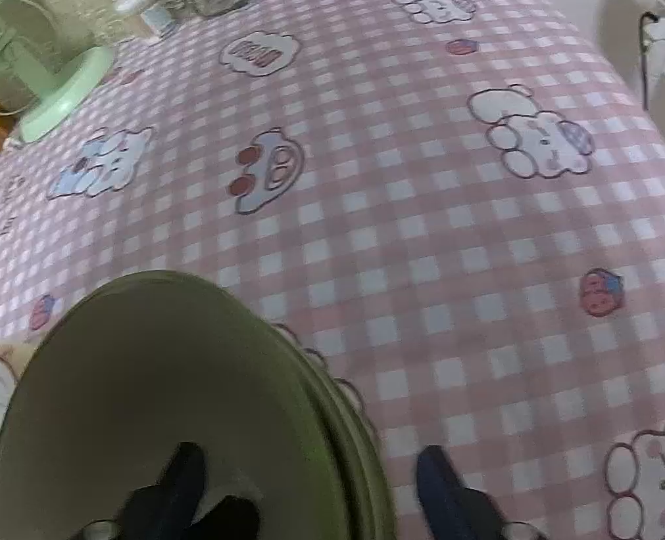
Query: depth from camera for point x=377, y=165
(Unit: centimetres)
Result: 21.9 centimetres
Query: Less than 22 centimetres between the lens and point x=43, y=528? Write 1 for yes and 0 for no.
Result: 1
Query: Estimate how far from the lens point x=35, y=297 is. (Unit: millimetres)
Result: 260 millimetres
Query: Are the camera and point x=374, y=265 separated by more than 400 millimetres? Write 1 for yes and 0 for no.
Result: 0
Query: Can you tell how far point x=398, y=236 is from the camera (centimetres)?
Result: 19.5 centimetres
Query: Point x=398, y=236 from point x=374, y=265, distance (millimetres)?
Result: 19 millimetres
